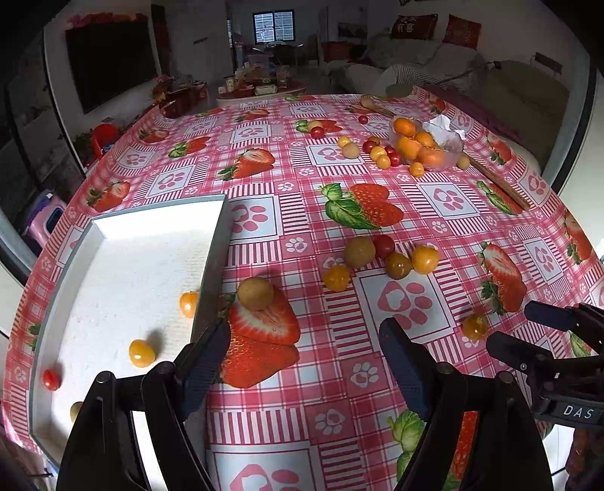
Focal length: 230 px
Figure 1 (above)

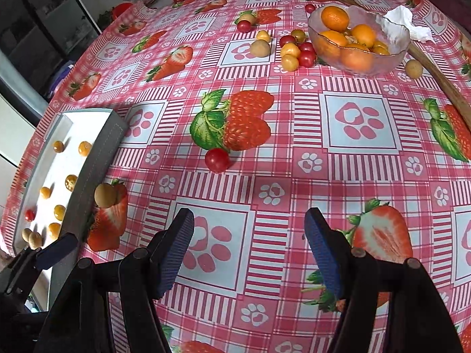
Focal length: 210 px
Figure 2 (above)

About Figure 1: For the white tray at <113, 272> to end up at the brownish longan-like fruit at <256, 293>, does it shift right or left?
right

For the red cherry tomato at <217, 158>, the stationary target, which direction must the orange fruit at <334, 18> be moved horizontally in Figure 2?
left

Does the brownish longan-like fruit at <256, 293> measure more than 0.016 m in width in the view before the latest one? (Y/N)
Y

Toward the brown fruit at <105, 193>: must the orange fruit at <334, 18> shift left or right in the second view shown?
left

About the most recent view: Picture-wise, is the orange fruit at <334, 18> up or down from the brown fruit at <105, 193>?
up

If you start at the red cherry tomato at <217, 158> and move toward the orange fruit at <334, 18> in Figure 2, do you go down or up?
up

